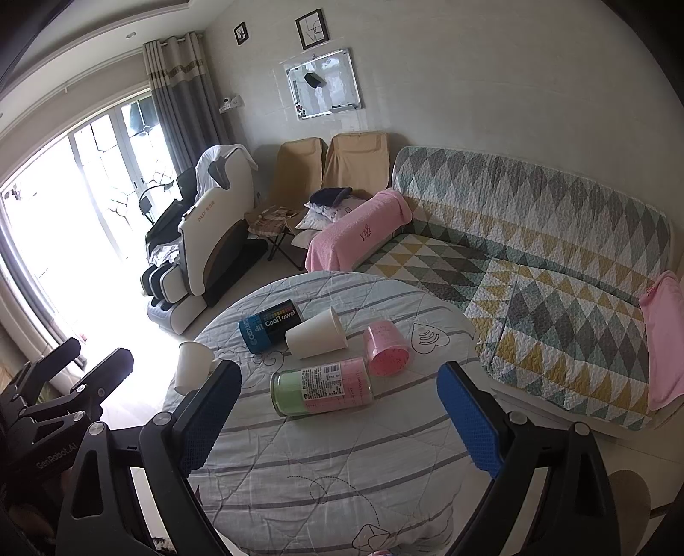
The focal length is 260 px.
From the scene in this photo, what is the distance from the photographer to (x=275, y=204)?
83.92 inches

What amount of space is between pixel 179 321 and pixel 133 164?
1.734 metres

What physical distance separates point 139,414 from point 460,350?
1773mm

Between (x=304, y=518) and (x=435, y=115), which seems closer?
(x=304, y=518)

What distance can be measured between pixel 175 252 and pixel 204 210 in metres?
0.371

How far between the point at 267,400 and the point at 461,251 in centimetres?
111.3

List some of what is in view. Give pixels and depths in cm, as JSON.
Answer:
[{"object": "round table", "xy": [324, 470], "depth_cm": 28.3}, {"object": "blue CoolTowel canister", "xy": [271, 326], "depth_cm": 44.0}, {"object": "white paper cup", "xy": [317, 338], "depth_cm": 40.5}, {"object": "green-and-pink canister", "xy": [323, 387], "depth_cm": 32.0}, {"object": "patterned sofa", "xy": [534, 265], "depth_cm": 95.5}, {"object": "pink cup", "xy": [387, 349], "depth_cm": 34.7}]

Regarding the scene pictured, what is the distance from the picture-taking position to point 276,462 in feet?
0.982

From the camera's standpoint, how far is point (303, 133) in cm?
176.1

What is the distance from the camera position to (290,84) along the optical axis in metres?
1.483

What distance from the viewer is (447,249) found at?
119.2 cm

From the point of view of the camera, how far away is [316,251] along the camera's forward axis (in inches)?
43.36

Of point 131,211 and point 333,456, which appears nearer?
point 333,456

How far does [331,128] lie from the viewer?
1.585 m

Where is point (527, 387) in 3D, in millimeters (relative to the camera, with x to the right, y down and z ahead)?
(652, 323, 687)

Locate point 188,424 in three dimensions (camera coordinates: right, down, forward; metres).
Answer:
(-0.050, 0.044, 0.070)

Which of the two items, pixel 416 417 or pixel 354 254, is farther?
pixel 354 254

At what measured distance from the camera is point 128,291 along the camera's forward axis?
218.2cm
